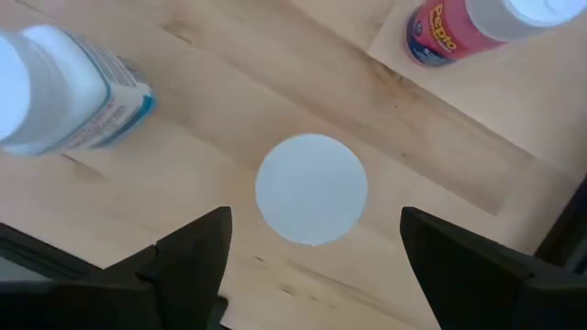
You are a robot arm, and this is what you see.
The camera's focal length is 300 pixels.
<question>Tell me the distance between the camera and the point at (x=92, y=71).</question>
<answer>Estimated at 11.9 centimeters.</answer>
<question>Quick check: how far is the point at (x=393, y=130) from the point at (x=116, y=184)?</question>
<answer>Around 17.0 centimeters, point to point.</answer>
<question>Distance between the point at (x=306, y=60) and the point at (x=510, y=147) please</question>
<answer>approx 13.8 centimeters</answer>
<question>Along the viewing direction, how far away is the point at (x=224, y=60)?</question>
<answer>It's about 17.1 centimeters away.</answer>
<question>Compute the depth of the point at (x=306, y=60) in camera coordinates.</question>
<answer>The camera is 17.3 centimeters from the point at (x=306, y=60).</answer>
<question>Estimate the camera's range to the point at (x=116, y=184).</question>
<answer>It's roughly 17.9 centimeters from the lens.</answer>
